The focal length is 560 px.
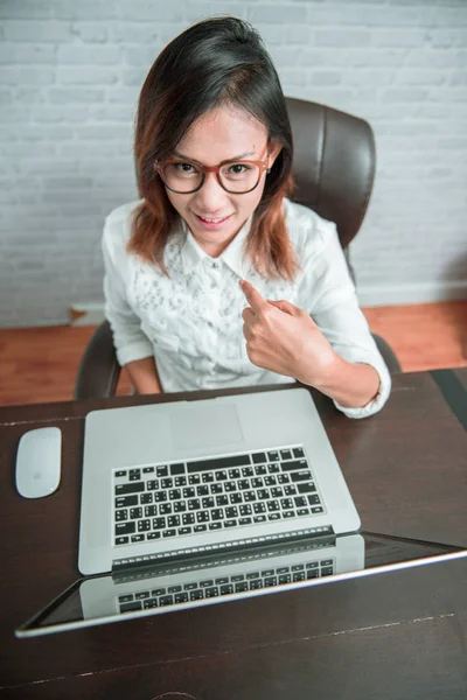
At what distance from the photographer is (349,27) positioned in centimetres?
153

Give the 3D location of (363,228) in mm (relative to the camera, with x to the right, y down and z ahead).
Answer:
(483, -452, 2062)

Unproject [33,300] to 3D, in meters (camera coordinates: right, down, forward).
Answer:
(-0.77, -0.19, 2.14)

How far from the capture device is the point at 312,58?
1583 mm

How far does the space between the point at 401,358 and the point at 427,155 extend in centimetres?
75

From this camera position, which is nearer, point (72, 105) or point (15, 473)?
point (15, 473)

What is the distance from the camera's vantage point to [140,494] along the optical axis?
833mm

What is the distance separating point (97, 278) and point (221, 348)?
3.55 ft

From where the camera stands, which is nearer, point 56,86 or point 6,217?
point 56,86

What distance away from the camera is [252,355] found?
87 centimetres

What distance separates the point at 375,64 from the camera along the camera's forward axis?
5.28ft

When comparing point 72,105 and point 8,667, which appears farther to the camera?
point 72,105

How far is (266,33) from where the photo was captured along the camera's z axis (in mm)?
1521

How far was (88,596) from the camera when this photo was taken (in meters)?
0.72

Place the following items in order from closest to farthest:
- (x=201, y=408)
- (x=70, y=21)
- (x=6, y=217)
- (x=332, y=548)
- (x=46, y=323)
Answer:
(x=332, y=548) < (x=201, y=408) < (x=70, y=21) < (x=6, y=217) < (x=46, y=323)

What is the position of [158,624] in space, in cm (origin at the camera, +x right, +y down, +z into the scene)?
(-9, 35, 70)

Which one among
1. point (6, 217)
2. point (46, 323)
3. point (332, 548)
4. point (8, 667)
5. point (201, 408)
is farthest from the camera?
point (46, 323)

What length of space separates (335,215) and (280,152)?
0.99ft

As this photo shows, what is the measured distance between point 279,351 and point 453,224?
152 cm

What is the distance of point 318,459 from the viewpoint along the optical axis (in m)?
0.88

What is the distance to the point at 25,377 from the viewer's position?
2086 millimetres

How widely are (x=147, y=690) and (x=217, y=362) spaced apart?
64 cm

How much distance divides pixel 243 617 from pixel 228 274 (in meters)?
0.61
